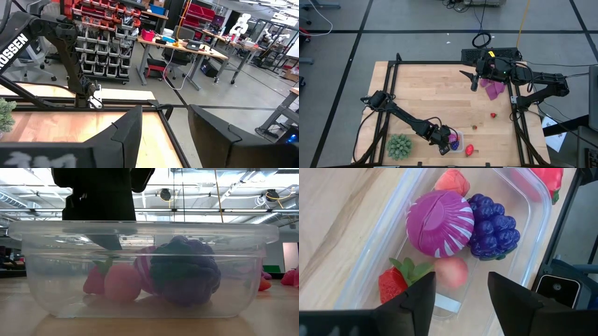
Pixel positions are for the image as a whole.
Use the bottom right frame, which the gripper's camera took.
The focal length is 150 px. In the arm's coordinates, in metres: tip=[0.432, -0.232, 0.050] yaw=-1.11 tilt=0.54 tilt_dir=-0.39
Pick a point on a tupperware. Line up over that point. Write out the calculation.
Tupperware: at (535, 229)
Where the gripper would land: (440, 272)
Offset right in the picture ≈ 0.135 m
Offset up in the picture ≈ 0.051 m
Picture right, in the arm's axes = (cos(yaw), sin(yaw)) = (cos(-1.11), sin(-1.11)) = (0.445, -0.896)
Picture up, in the arm's axes = (-sin(yaw), cos(yaw)) = (0.896, 0.445)
Move = offset right · picture right + offset up · picture up = 0.135 · (0.445, -0.896) + 0.051 · (0.896, 0.445) = (0.106, -0.098) m
New position = tip + move = (0.432, -0.232) + (0.106, -0.098) = (0.538, -0.330) m
Length of the move = √(0.106² + (-0.098)²) = 0.144 m
Lined up before the move (within 0.02 m)? 0.144 ≥ 0.02, so no
